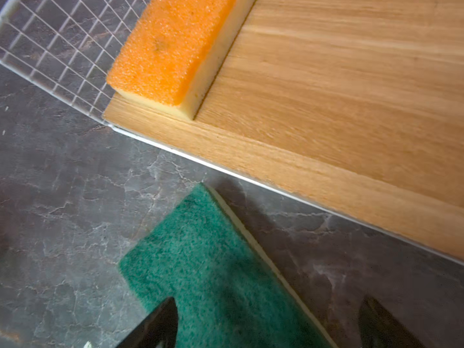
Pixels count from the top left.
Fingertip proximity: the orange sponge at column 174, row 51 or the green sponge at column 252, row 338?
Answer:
green sponge
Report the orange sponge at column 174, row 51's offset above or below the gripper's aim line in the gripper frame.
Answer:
3.9 inches up
